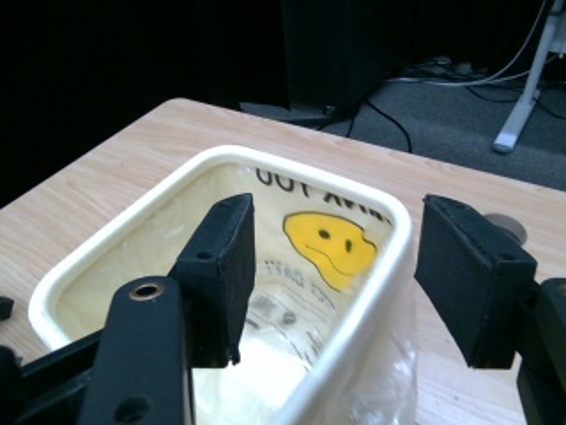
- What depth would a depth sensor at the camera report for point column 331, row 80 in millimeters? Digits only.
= 1597
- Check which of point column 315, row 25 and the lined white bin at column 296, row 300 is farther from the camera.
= point column 315, row 25
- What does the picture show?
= A black robotic gripper is positioned over a lined bin on a wooden table, with cables on the carpet behind it.
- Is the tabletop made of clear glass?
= No, the tabletop has a light wood-grain surface.
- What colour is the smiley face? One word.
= Yellow
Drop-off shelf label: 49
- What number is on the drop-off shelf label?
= The drop-off shelf label is 49.
